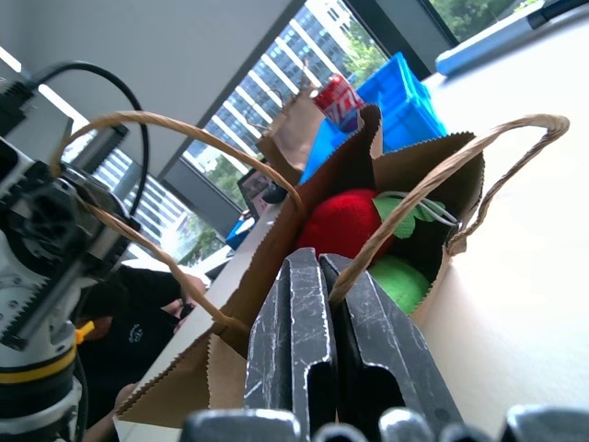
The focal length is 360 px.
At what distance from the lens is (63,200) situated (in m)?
0.17

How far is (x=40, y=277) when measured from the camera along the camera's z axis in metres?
0.22

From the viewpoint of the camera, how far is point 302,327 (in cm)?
6.1

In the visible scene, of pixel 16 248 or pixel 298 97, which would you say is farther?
pixel 298 97

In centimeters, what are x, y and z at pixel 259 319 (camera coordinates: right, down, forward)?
(-0.6, 1.8, 6.8)

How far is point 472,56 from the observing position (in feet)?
1.83

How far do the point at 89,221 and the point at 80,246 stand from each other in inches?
0.66

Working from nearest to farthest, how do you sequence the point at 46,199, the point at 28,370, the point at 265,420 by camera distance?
the point at 265,420 → the point at 46,199 → the point at 28,370

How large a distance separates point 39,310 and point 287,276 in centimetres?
19.3

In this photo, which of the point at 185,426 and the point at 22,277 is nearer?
the point at 185,426

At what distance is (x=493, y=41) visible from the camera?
1.698 feet

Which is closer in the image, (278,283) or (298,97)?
(278,283)

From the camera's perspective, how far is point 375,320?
6.5 cm

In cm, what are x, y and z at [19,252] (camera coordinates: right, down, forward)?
(-15.5, 1.8, 20.6)

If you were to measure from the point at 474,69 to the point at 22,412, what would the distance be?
0.67 meters

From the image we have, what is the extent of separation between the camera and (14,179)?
183 mm

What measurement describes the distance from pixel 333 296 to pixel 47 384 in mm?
283

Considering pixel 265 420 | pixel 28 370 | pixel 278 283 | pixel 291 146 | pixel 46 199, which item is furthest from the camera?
pixel 291 146

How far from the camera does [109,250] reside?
0.20m

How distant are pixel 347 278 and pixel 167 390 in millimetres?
155

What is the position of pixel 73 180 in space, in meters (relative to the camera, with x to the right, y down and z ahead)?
(-0.103, -0.019, 0.171)

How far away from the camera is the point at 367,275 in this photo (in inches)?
3.02

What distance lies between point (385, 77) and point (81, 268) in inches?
22.74
